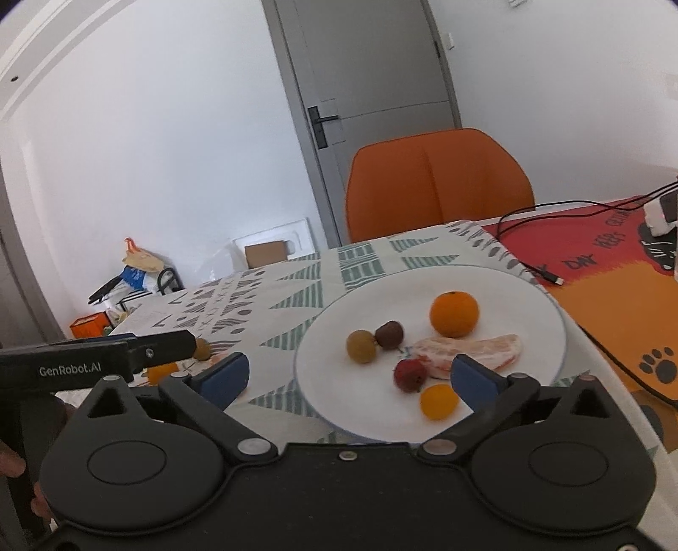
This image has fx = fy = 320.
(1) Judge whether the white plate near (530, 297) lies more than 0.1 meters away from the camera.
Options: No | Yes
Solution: Yes
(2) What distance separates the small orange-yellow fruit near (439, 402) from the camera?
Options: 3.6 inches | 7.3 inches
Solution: 7.3 inches
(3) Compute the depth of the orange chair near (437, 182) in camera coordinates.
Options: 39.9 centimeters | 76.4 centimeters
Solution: 76.4 centimeters
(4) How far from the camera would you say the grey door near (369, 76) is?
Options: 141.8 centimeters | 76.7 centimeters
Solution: 141.8 centimeters
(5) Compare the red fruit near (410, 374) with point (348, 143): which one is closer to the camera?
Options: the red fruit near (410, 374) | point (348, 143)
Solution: the red fruit near (410, 374)
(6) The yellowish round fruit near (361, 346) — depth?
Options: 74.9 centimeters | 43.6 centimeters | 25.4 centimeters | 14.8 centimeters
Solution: 25.4 centimeters
